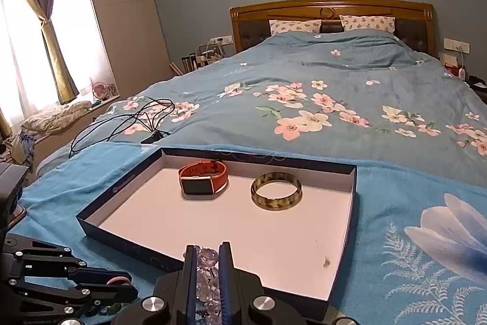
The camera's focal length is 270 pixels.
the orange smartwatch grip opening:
6cm
